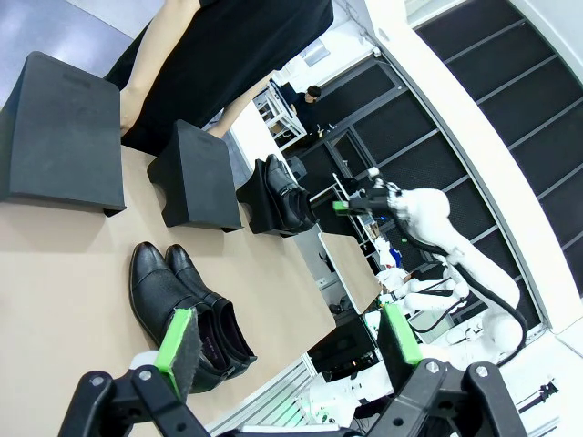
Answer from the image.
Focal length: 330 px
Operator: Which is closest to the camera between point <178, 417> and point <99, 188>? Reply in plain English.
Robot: Comparing point <178, 417> with point <99, 188>, the nearer to the camera is point <178, 417>.
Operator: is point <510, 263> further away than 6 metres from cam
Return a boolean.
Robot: false
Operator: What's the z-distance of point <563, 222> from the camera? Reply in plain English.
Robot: The depth at point <563, 222> is 3.08 metres.
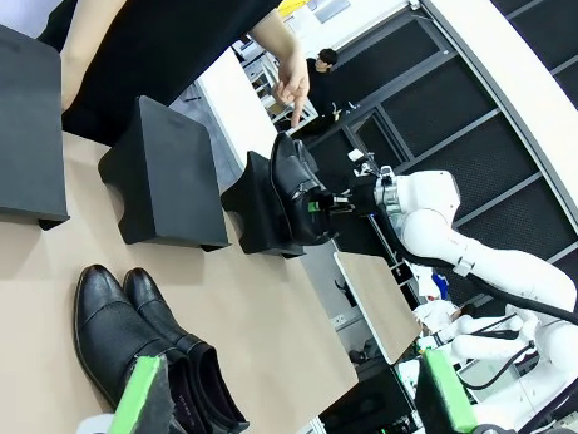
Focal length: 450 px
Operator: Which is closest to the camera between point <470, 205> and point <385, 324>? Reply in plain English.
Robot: Comparing point <470, 205> with point <385, 324>, the nearer to the camera is point <385, 324>.
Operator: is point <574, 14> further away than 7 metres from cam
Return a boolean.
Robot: false
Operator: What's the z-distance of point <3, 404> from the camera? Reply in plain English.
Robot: The depth at point <3, 404> is 0.35 metres.
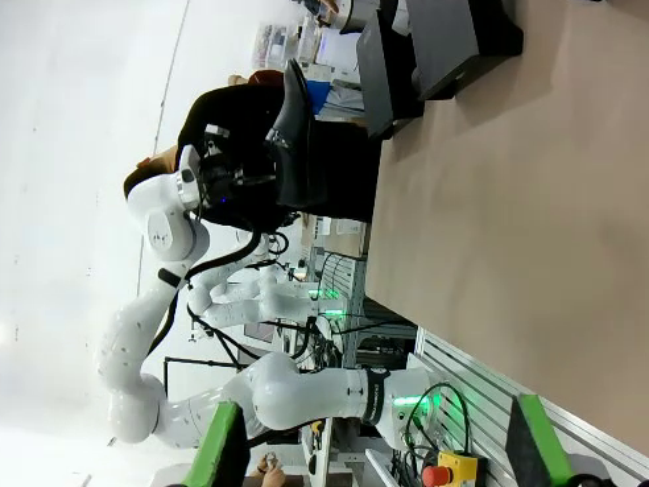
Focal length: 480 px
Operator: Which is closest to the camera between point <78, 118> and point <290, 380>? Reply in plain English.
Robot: Comparing point <78, 118> with point <290, 380>, the nearer to the camera is point <290, 380>.
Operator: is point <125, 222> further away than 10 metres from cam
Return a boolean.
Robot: false
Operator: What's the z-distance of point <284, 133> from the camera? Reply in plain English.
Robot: The depth at point <284, 133> is 0.84 metres.
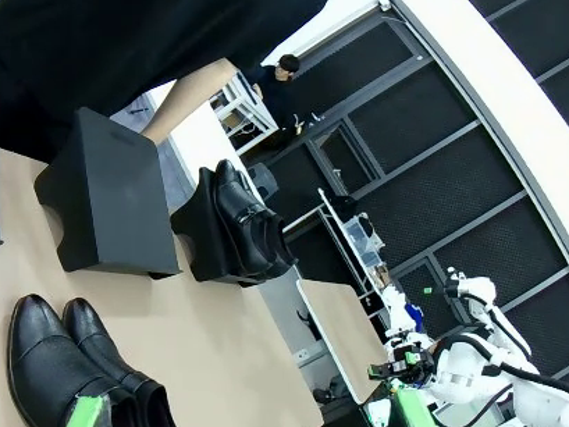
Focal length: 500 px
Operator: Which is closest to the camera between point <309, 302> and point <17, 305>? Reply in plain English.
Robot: Comparing point <309, 302> with point <17, 305>, the nearer to the camera is point <17, 305>.
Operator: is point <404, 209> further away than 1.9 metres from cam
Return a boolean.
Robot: true
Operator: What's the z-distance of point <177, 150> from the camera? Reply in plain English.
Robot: The depth at point <177, 150> is 1.39 metres.
